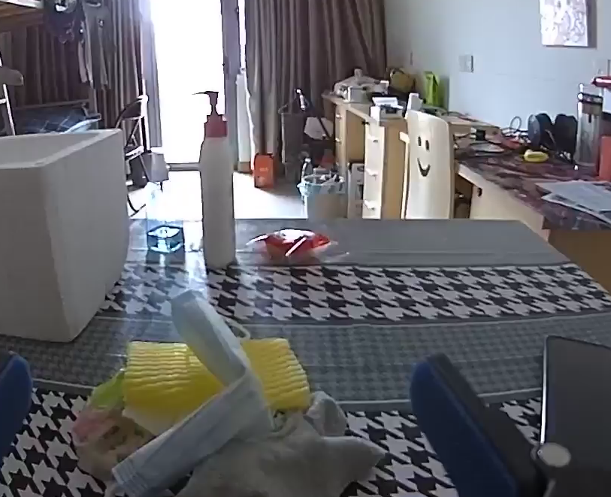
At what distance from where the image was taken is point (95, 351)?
35.4 cm

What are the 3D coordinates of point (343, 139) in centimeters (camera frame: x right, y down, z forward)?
(25.2, -67.8, 284.7)

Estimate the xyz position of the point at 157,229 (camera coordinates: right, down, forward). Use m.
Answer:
(-0.183, -0.023, 0.552)

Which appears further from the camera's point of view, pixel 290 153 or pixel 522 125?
pixel 290 153

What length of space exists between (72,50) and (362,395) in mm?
4078

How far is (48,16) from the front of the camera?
242.9 centimetres

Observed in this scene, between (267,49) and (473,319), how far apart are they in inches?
142.95

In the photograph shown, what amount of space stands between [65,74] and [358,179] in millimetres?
2740

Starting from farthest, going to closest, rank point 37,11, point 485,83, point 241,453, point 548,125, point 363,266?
point 37,11 → point 485,83 → point 548,125 → point 363,266 → point 241,453

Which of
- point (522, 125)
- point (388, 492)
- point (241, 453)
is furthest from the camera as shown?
point (522, 125)

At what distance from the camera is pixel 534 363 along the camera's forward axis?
14.16 inches

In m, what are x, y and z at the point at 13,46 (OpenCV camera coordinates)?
(-2.601, -1.861, 3.283)

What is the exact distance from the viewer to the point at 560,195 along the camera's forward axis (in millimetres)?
869

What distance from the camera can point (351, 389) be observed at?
33.3cm

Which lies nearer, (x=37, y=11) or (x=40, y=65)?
(x=37, y=11)

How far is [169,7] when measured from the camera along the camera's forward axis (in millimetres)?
3514

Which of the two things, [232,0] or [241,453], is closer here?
[241,453]

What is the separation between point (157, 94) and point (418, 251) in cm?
373.4

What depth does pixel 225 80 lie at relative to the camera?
12.528ft

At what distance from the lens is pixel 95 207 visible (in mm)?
397

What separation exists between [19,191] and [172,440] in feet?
0.748

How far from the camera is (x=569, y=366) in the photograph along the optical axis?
1.087ft

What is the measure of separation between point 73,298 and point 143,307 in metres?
0.084
